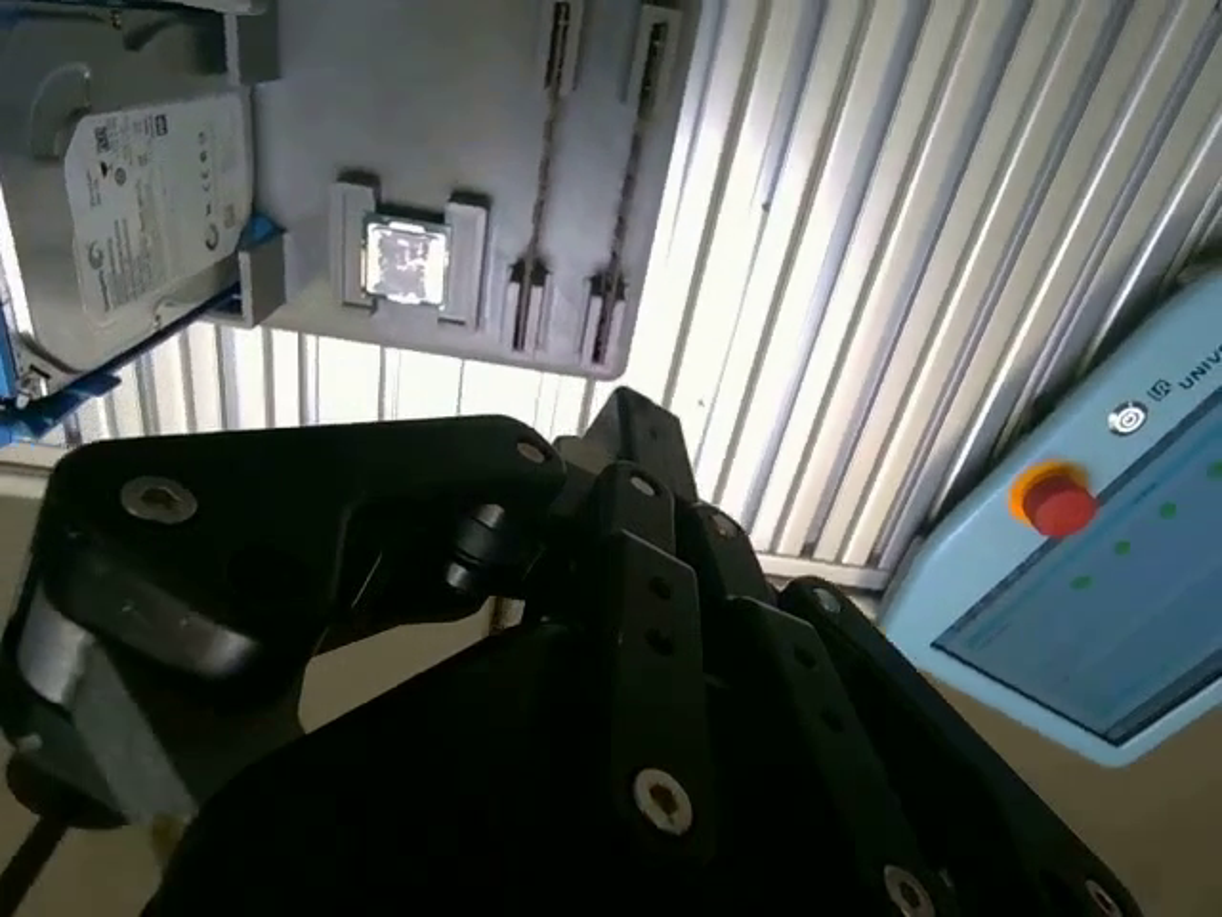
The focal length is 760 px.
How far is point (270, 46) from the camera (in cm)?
28.6
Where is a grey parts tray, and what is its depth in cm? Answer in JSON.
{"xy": [405, 113], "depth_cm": 30.6}
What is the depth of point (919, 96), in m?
0.31
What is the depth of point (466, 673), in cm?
7.7
